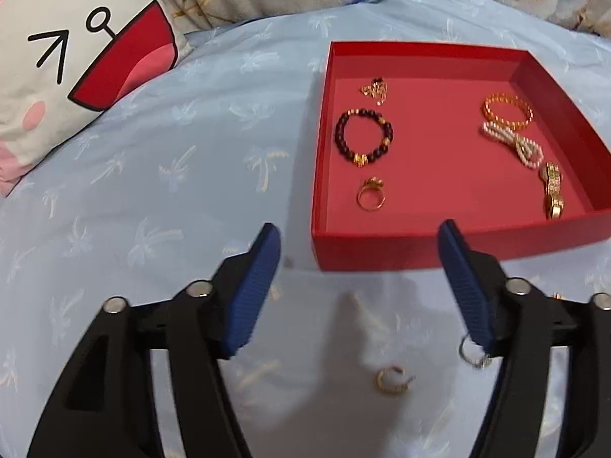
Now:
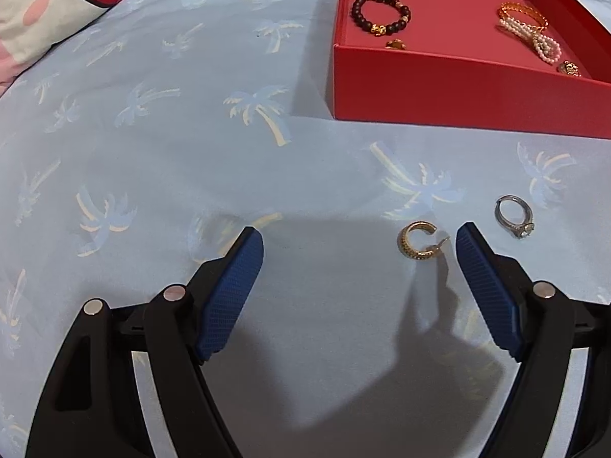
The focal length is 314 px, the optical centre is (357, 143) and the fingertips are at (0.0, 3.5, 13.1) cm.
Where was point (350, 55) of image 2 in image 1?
[325, 238]
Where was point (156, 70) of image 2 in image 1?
[157, 203]
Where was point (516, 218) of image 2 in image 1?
[477, 352]
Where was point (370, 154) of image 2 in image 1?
[351, 306]
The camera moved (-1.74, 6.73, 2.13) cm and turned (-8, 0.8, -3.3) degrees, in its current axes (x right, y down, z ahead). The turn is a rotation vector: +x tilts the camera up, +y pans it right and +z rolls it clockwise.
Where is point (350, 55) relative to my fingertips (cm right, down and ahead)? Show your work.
Same point in image 1: (325, 238)
Lens distortion: small
With the camera's turn undone = (325, 238) rotated by (8, -0.8, 3.3) degrees = (318, 190)
Disparity in y = 190 - 55 = 135 px
Pixels from centre = 190 - 143 = 47 px
Depth = (focal length × move down - pixels from centre × move ahead) / disparity = (314 × 6.73 - 47 × 2.13) / 135 = (2113.22 - 100.11) / 135 = 2013.11 / 135 = 14.9 cm
Right of the camera = (x - centre x) × depth / focal length = (350 - 357) × 14.9 / 314 = -0.3 cm
Down from the camera = (y - centre y) × depth / focal length = (55 - 143) × 14.9 / 314 = -4.2 cm
Offset = (right, down, depth) - fingertips = (-0.3, -4.2, 14.9) - (0.0, 3.5, 13.1) = (-0.3, -7.7, 1.8) cm
Is that point where the fingertips would close? no
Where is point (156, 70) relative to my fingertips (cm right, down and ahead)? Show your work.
Same point in image 1: (157, 203)
Lens distortion: too large to triangulate
Depth by eye ≈ 20.3 cm
Right of the camera ≈ -15.5 cm
Down from the camera ≈ -5.7 cm
Offset = (right, down, depth) - fingertips = (-15.5, -5.7, 20.3) - (0.0, 3.5, 13.1) = (-15.5, -9.2, 7.2) cm
Is that point where the fingertips would close? no
